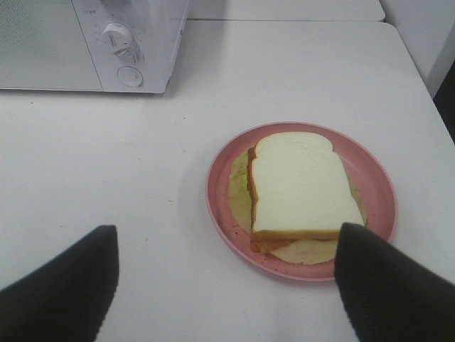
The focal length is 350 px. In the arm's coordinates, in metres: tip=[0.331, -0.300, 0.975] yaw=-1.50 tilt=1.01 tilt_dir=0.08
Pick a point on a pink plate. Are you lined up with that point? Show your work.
Pink plate: at (224, 206)
Spot straight below the gripper: below the picture
Error right in the picture ≈ -0.002 m
Error up in the picture ≈ 0.154 m
Picture right, in the arm's axes = (cos(yaw), sin(yaw)) = (cos(-1.50), sin(-1.50)) = (0.071, -0.997)
Picture up, in the arm's axes = (-sin(yaw), cos(yaw)) = (0.997, 0.071)
Move = error right × picture right + error up × picture up = -0.002 × (0.071, -0.997) + 0.154 × (0.997, 0.071) = (0.153, 0.013) m
New position = tip + move = (0.331, -0.300) + (0.153, 0.013) = (0.484, -0.287) m
Distance to move = √(0.153² + 0.013²) = 0.154 m
Lined up (within 0.02 m)? 0.154 ≥ 0.02, so no
